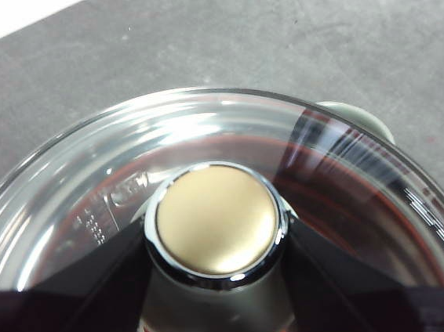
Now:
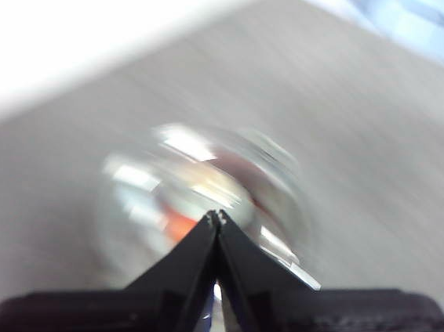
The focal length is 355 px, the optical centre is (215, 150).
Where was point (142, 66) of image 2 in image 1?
[103, 12]
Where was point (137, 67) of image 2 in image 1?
[96, 15]
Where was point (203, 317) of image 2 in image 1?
on the gripper
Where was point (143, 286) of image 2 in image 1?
on the gripper
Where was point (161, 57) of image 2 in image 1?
out of view
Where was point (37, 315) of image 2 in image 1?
on the gripper
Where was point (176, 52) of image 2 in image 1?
out of view
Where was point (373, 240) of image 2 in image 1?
out of view
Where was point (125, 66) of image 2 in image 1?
[77, 15]
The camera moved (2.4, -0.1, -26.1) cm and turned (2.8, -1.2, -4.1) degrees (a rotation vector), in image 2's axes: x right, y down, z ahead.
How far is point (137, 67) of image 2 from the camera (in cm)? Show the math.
Match in image 1: (96, 15)
Lens distortion: small
With the camera's turn undone = (96, 15) rotated by (-2.8, 1.2, 4.1) degrees = (115, 28)
Parallax in y = 28 - 67 = -39 px
Pixels from centre = 28 - 150 = -122 px
Depth = (focal length * move down - pixels from centre * move ahead) / parallax = (355 * (-0.1) - (-122) * (-26.1)) / (-39) = (-35.5 - 3184.2) / (-39) = -3219.7 / (-39) = 82.6 cm
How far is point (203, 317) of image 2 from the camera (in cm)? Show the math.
Match in image 1: it moves with the camera, so can't triangulate
Estimated depth ≈ 10.0 cm
